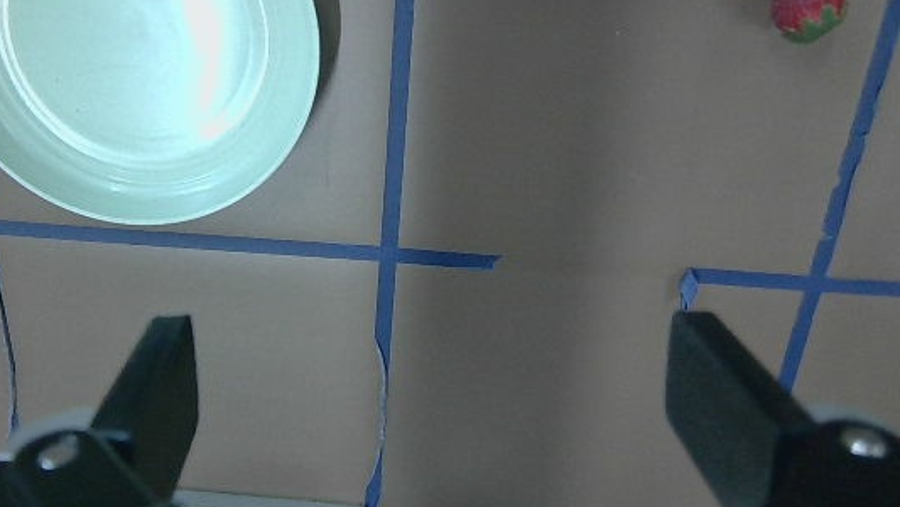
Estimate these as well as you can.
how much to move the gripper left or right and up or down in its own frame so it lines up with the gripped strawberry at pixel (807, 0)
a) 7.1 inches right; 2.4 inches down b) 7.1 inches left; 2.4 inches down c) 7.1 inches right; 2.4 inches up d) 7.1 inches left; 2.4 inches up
c
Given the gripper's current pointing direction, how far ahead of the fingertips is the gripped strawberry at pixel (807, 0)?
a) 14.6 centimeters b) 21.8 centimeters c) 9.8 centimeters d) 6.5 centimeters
b
